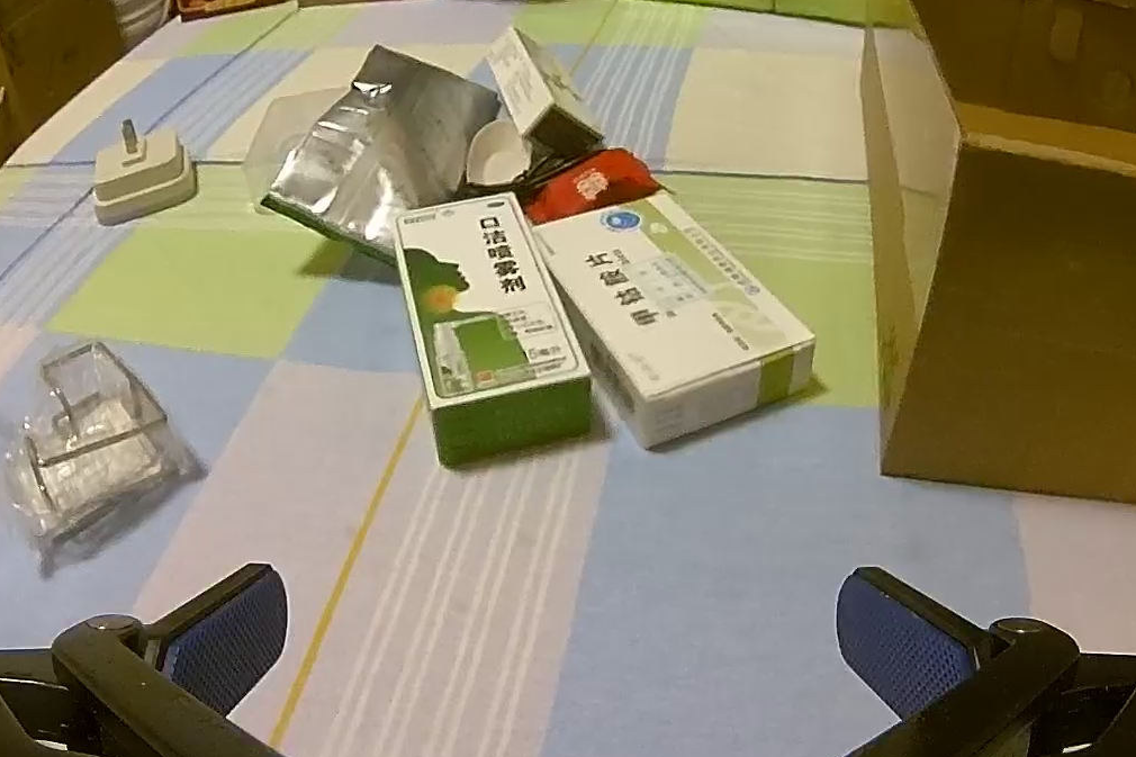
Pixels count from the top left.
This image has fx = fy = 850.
Query: If you cut the picture in two and binned the half with the part of the open cardboard box at column 1128, row 290, which half, left or right, did you bin? Format: JSON
Result: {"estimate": "right"}
Query: For the open cardboard box at column 1128, row 290 to come late in a sideways sweep across the picture, which side should the sweep start on, right or left? Format: JSON
Result: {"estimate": "left"}
